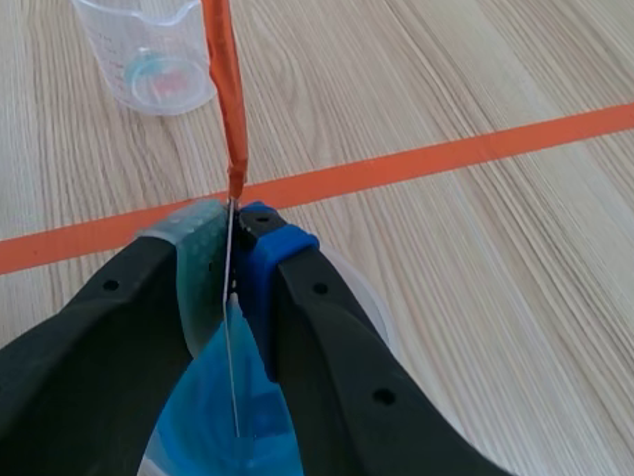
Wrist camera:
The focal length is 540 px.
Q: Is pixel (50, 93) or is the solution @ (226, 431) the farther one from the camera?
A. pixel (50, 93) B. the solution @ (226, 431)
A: A.
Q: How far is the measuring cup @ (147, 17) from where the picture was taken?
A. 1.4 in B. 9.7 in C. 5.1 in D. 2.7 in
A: B.
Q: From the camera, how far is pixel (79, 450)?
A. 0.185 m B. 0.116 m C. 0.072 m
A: C.
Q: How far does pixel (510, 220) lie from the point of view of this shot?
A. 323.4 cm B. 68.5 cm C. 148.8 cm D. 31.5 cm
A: D.
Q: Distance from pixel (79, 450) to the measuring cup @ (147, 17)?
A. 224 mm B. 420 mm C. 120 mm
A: A.
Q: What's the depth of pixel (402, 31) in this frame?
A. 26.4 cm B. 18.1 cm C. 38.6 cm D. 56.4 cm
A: C.
